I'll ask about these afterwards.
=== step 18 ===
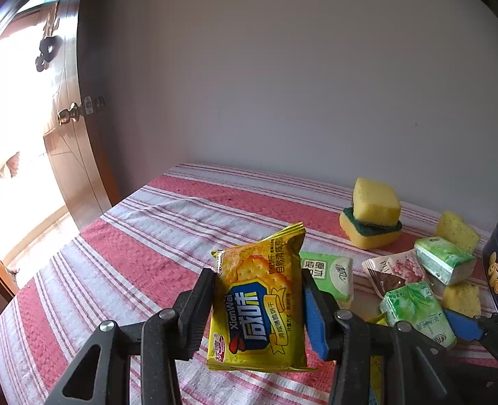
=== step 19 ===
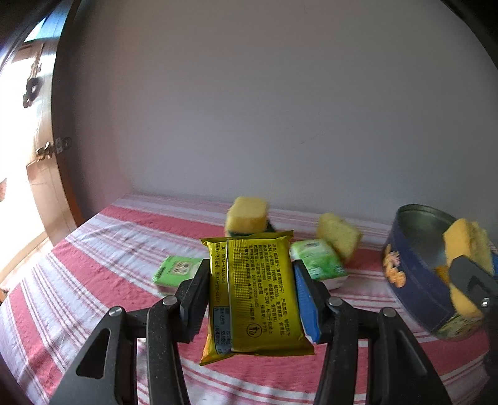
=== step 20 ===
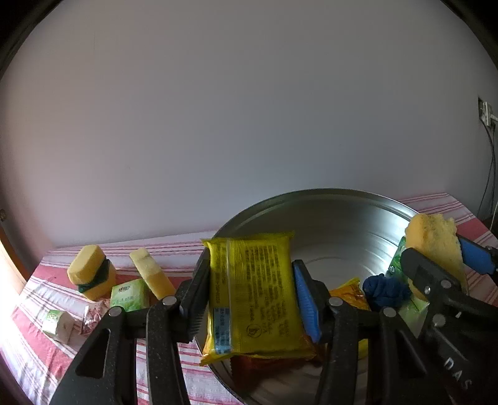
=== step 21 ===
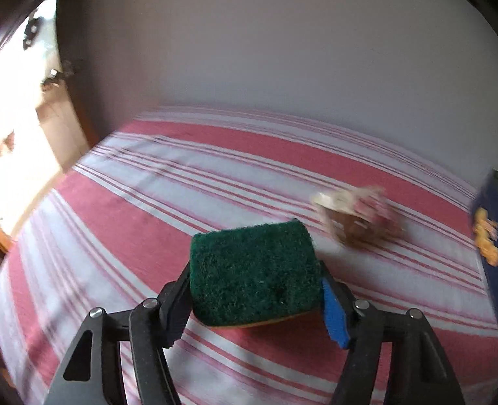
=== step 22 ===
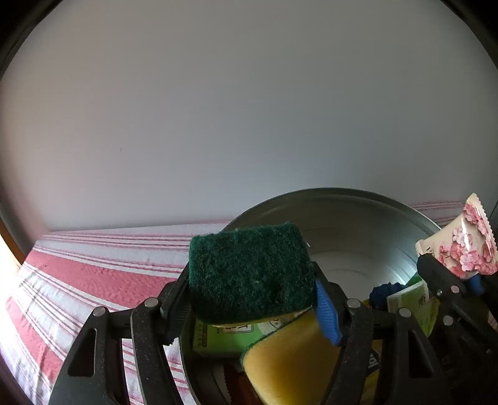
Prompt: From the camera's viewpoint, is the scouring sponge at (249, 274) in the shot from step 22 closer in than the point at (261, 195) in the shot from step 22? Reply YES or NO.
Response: YES

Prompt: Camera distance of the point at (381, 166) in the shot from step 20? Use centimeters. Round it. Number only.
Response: 25

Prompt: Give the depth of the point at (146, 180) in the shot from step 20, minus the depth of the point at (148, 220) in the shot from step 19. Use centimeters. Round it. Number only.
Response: -7

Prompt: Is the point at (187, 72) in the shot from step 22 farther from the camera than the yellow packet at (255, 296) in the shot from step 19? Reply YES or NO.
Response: YES

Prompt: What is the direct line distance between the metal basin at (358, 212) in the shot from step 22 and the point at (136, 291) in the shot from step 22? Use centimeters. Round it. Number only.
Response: 27

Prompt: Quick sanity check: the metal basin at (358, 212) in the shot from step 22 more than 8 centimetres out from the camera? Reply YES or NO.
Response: YES

